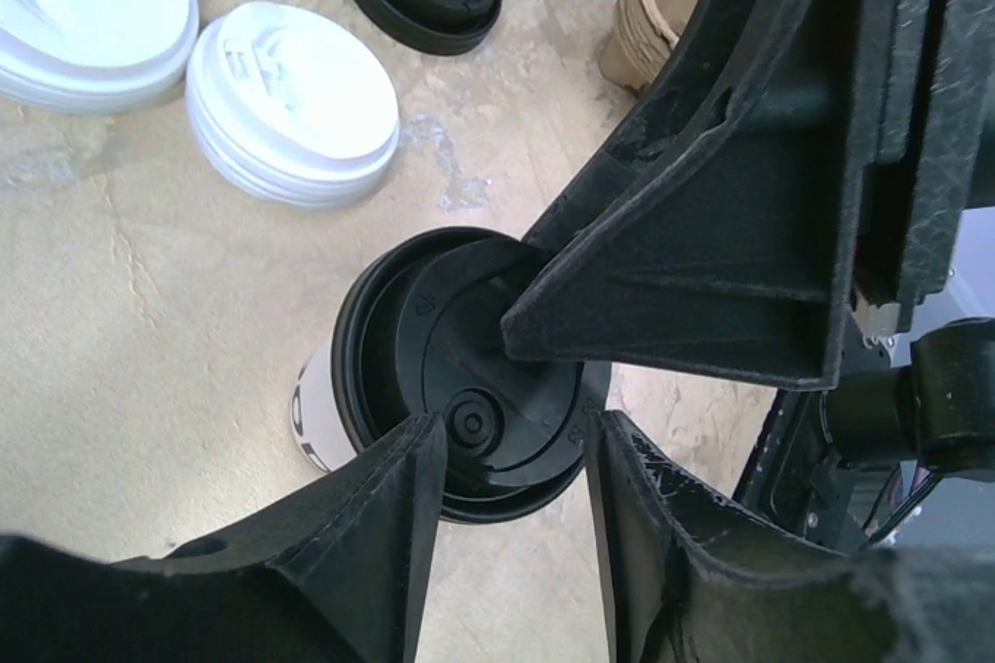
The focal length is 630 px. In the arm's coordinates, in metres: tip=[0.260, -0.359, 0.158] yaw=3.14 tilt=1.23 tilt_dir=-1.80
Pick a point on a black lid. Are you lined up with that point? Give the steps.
Black lid: pixel (420, 359)
Going straight down, the gripper lands at: (472, 437)
Error right in the picture ≈ -0.018 m
Error up in the picture ≈ 0.018 m
Picture right, in the arm's axes = (cos(yaw), sin(yaw)) = (cos(3.14), sin(3.14)) = (-1.000, 0.002)
Picture up, in the arm's axes = (-sin(yaw), cos(yaw)) = (-0.002, -1.000)
Move = error right * picture right + error up * picture up = -0.018 * (-1.000, 0.002) + 0.018 * (-0.002, -1.000) = (0.018, -0.018) m
New position = tip + move = (0.260, -0.359) + (0.018, -0.018) = (0.278, -0.377) m
Distance to move = sqrt(0.018^2 + (-0.018)^2) = 0.025 m
Lined up (within 0.02 m)? 0.025 >= 0.02, so no
